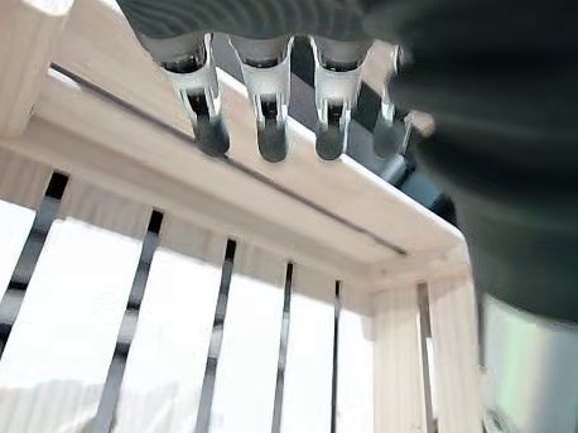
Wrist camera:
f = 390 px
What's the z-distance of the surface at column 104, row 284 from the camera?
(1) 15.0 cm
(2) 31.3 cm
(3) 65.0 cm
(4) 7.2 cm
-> 2
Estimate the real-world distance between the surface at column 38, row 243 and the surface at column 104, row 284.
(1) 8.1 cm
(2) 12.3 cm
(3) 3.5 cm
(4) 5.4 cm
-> 4
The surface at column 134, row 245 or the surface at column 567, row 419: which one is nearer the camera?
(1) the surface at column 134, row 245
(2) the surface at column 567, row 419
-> 2
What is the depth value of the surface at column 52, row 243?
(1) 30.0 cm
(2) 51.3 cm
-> 1
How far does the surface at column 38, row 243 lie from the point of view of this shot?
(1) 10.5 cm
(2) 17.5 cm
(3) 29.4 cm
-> 3
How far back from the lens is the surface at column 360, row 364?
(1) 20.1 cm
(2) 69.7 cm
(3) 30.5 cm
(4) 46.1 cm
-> 4
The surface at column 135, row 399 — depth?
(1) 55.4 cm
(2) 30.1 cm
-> 2
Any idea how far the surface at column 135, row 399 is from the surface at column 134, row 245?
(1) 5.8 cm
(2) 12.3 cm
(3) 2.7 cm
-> 2
